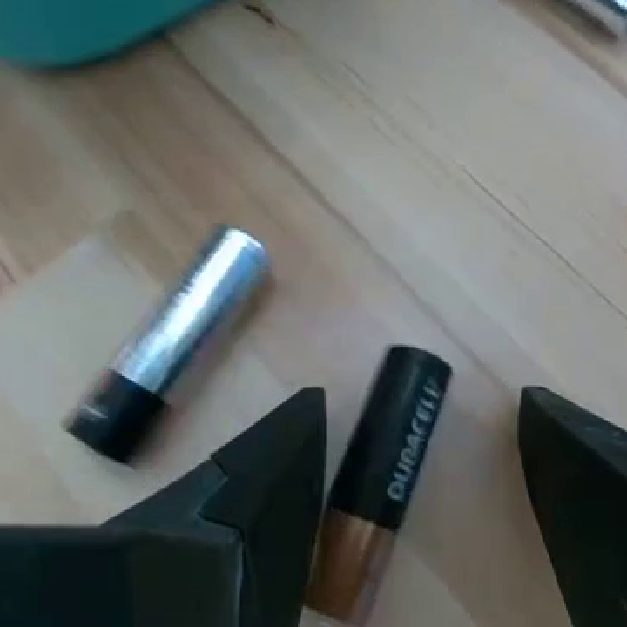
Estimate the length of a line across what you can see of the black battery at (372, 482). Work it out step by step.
Actual span: about 1.3 cm
Opposite edges: (339, 470), (409, 495)
Apparent span = sqrt((409 - 339)^2 + (495 - 470)^2) = 74 px
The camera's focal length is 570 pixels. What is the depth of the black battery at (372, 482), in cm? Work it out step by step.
Depth = focal length * actual span / apparent span = 570 * 1.3 / 74 = 10.0 cm
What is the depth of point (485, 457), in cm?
11.0
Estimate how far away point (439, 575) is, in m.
0.103
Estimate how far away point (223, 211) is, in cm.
12.9
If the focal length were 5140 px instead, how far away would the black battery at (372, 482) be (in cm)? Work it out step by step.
Depth = focal length * actual span / apparent span = 5140 * 1.3 / 74 = 90.3 cm
